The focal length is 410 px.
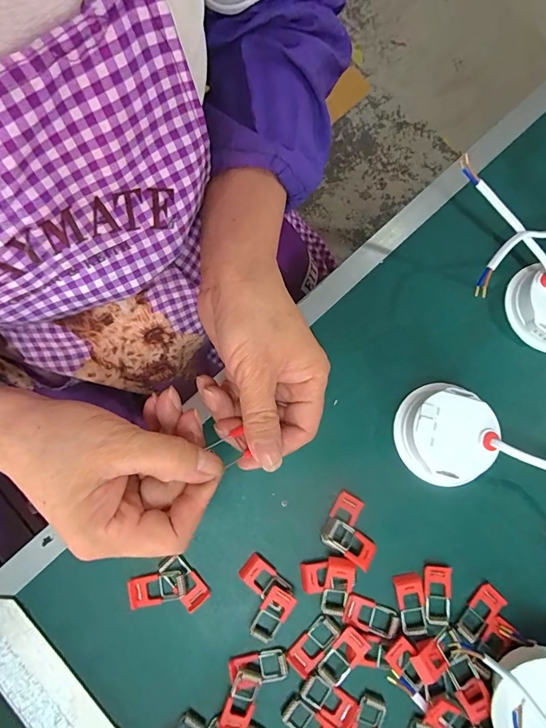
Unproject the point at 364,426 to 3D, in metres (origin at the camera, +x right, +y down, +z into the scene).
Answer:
(0.067, 0.045, 0.295)

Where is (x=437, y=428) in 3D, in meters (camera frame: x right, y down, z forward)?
(0.112, 0.044, 0.277)

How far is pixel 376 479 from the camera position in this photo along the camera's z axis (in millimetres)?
288

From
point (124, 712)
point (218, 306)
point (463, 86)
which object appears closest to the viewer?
point (218, 306)

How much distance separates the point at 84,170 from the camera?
0.195 meters

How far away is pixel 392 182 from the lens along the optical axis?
1204mm

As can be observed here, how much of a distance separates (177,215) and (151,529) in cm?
16.8

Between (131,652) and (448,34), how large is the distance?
5.781 feet

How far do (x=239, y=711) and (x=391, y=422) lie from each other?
0.211 m

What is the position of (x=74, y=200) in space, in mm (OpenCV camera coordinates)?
(-99, -82, 203)

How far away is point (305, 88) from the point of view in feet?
0.857

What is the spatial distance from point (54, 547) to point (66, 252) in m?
0.195

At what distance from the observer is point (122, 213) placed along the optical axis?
0.722 ft

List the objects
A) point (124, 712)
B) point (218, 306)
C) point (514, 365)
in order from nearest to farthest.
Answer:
point (218, 306) < point (124, 712) < point (514, 365)

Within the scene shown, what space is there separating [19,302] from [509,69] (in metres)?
1.577

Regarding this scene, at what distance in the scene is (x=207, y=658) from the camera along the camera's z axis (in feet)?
0.877

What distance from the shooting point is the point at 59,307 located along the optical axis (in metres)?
0.241

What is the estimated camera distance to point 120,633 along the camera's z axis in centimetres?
26.8

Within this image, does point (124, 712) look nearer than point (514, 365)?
Yes

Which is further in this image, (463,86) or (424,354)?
(463,86)

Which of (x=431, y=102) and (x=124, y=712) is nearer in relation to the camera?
(x=124, y=712)

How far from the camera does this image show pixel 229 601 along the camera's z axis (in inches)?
10.69

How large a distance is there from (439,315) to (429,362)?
40mm
